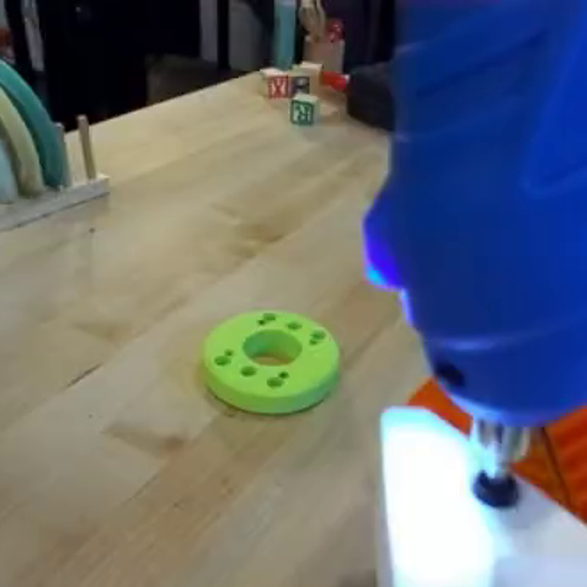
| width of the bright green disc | 3 inches |
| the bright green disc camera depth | 17 inches |
